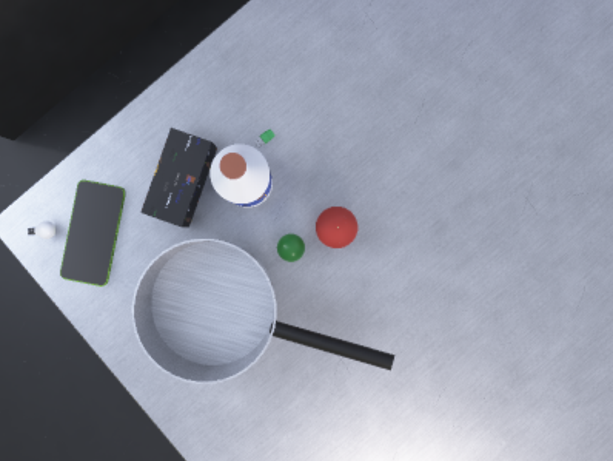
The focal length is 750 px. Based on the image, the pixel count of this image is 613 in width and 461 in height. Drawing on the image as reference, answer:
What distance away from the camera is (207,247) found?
3.733ft

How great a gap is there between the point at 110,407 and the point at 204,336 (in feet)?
2.36

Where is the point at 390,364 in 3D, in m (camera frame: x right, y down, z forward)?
(0.111, 0.178, 1.002)

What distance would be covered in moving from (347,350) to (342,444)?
0.21m

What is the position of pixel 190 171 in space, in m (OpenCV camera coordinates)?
(-0.168, -0.084, 1.064)

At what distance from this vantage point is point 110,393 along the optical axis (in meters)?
1.74

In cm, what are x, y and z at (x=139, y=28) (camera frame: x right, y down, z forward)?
(-39.0, -46.9, 171.3)

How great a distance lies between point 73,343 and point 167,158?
842 mm

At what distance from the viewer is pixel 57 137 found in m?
1.74

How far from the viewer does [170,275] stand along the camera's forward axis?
1137 millimetres

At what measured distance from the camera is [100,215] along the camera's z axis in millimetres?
1130

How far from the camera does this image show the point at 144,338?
104.7 cm

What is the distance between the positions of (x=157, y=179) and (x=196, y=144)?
7.5 cm

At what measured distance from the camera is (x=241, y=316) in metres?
1.14

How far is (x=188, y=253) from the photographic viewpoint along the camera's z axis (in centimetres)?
113.7

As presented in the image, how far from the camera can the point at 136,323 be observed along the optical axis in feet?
3.38
